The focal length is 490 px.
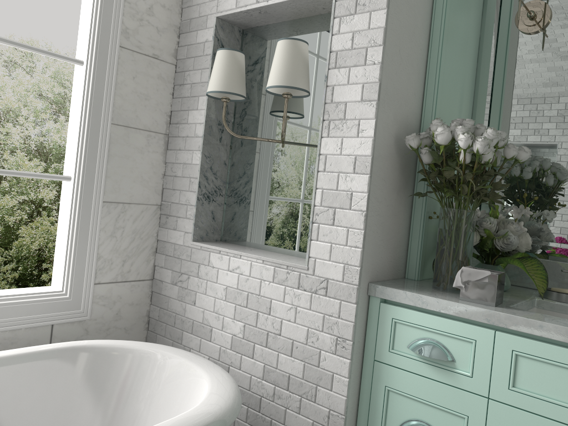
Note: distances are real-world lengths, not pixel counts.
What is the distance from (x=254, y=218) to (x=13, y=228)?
5754 millimetres

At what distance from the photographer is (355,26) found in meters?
1.85

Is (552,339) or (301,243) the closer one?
(552,339)

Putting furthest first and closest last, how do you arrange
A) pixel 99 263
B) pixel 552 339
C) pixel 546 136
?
pixel 99 263
pixel 546 136
pixel 552 339

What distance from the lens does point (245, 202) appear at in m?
2.41

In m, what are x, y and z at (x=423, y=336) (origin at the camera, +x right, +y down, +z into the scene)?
(0.48, 0.49, 1.68)

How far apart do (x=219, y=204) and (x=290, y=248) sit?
0.48m

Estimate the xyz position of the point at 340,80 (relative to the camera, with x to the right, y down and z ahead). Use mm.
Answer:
(217, -428, 1876)

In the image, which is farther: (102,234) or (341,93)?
(102,234)

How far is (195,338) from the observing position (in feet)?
7.54

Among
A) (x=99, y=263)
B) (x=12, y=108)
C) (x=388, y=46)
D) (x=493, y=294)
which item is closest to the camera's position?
(x=493, y=294)

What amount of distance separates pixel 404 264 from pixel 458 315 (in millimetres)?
450

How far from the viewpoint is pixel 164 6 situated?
247 centimetres

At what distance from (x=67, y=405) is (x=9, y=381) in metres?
0.24

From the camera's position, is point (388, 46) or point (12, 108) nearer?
point (388, 46)

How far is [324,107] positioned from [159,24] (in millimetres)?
1072

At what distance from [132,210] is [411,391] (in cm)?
151

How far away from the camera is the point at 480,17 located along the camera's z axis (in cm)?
231

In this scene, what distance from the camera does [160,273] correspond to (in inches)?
98.5

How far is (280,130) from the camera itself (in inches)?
90.4

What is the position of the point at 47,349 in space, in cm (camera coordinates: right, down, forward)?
(-90, 59, 186)

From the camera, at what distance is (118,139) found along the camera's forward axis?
2328 millimetres

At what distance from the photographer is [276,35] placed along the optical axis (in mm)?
2357
